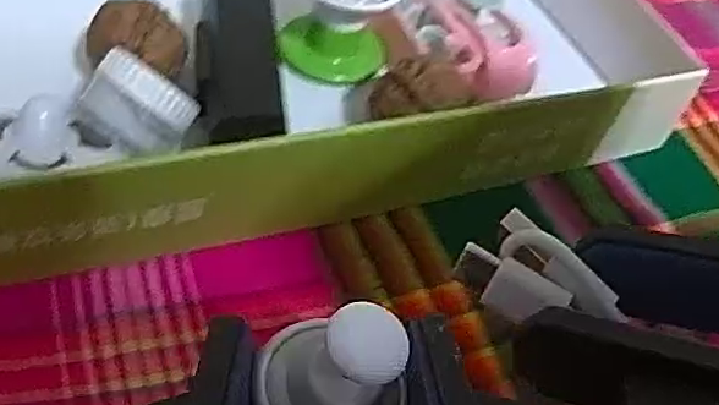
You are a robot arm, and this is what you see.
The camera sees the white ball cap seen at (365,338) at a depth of 10.2 centimetres.
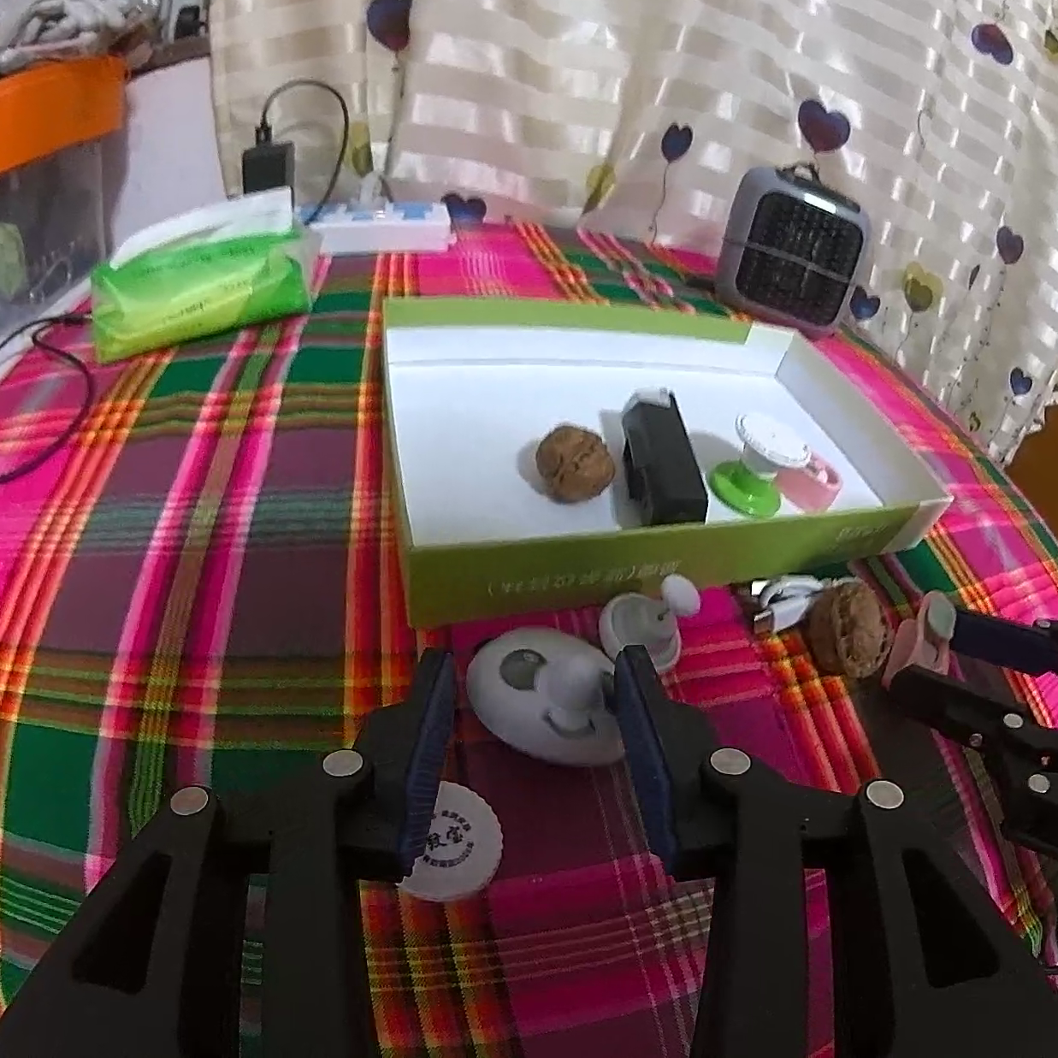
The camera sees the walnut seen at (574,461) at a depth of 17.5 centimetres.
